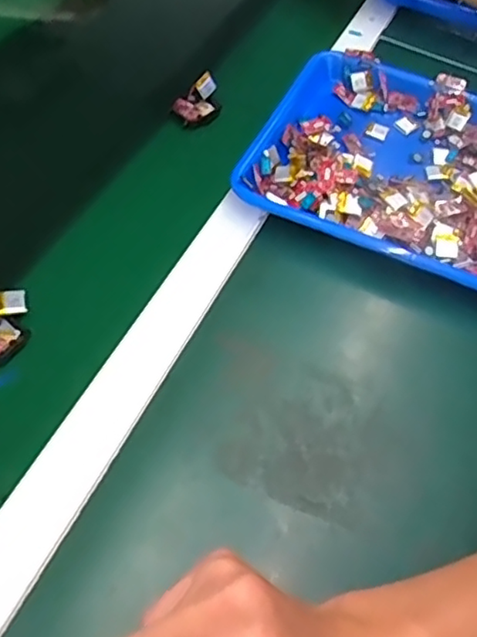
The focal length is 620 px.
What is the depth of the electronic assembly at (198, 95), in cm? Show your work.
Opposite edges: (174, 116), (213, 77)
True size ≈ 5.3 cm
Size in pixels = sqrt((213 - 174)^2 + (116 - 77)^2) = 55 px
Depth = focal length * true size / size in pixels = 620 * 5.3 / 55 = 59.7 cm
